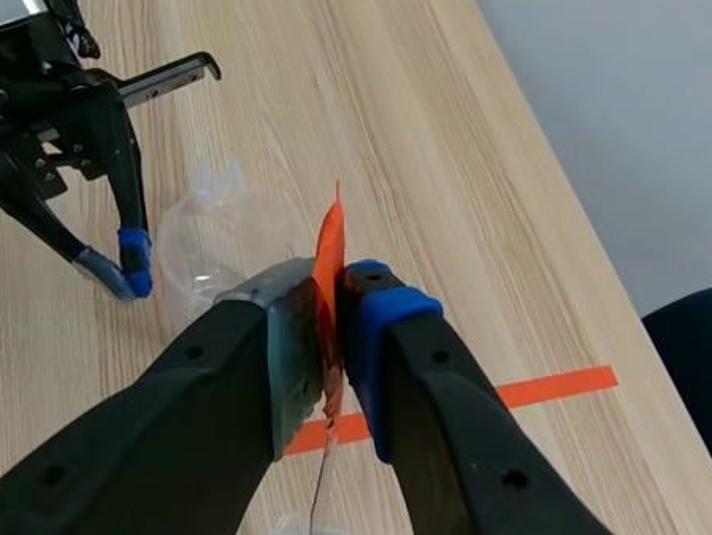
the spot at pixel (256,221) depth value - 49cm
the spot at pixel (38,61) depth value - 26cm
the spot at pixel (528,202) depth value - 63cm
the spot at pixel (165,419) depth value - 8cm
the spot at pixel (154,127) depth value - 54cm
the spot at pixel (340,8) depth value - 70cm
